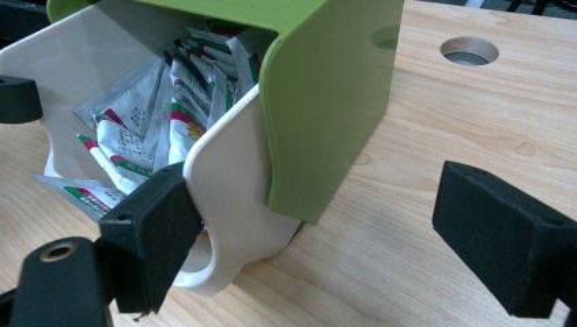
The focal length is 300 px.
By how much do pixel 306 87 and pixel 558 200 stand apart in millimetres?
178

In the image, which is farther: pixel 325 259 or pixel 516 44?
pixel 516 44

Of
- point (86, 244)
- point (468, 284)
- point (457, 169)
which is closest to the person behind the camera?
point (86, 244)

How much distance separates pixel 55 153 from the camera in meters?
0.167

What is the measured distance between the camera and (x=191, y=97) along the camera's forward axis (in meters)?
0.179

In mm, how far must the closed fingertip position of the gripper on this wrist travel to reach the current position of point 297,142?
19

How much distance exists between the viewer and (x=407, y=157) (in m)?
0.214

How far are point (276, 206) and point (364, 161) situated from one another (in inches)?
4.69

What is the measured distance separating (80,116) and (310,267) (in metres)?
0.160

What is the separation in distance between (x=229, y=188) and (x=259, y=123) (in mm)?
23

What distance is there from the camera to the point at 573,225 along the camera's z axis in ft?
0.198

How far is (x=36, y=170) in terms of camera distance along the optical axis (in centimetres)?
25.9

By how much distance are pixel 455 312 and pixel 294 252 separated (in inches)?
3.54

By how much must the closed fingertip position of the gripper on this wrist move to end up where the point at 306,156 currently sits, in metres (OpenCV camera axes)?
(0.000, -0.010, 0.025)

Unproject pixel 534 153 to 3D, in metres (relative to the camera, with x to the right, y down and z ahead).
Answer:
(0.169, -0.007, 0.201)

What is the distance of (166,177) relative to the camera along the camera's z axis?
0.079 metres

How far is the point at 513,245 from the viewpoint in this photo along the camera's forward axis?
6.7 cm

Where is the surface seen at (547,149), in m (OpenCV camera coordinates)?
(0.179, -0.010, 0.202)

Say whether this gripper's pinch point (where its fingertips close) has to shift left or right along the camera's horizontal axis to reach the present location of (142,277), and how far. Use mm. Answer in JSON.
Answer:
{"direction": "left", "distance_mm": 40}

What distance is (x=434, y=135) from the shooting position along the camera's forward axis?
0.223m

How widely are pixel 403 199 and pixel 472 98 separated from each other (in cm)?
11.8

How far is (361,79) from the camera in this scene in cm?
16.3

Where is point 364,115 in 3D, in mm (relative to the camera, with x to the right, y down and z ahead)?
(49, -31, 193)

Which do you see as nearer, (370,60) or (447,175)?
(447,175)

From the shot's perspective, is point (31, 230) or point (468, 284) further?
point (31, 230)

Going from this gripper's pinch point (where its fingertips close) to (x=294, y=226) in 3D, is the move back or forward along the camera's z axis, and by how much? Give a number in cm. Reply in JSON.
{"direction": "forward", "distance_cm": 6.5}

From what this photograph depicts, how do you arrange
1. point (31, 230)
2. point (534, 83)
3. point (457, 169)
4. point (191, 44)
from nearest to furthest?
1. point (457, 169)
2. point (191, 44)
3. point (31, 230)
4. point (534, 83)
